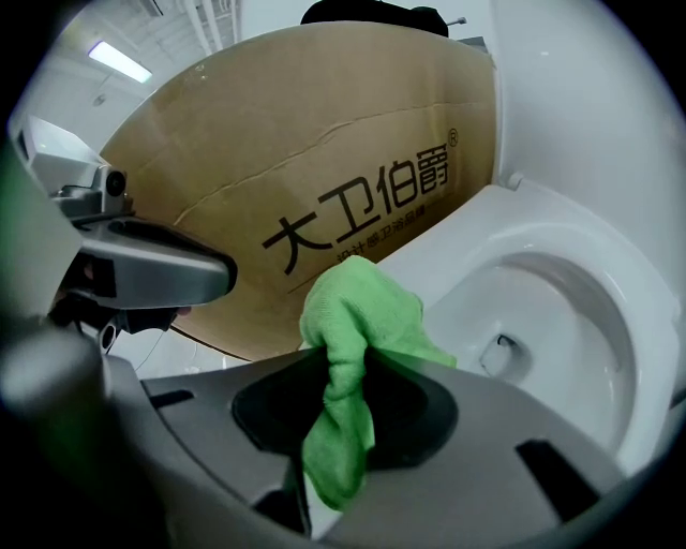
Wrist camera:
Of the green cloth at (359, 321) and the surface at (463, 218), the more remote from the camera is the surface at (463, 218).
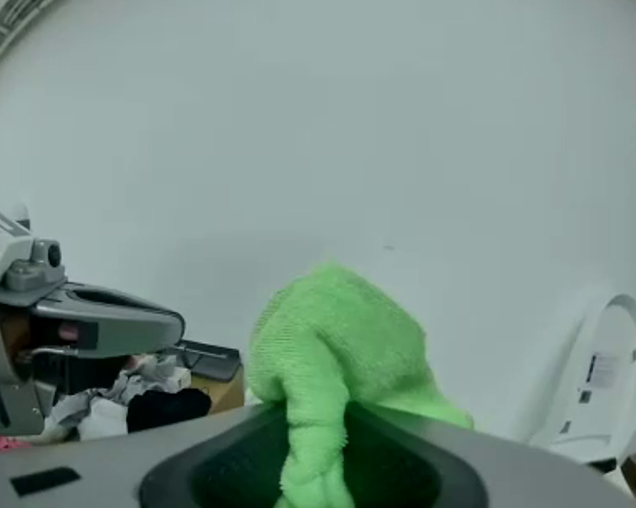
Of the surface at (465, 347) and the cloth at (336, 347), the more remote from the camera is the surface at (465, 347).
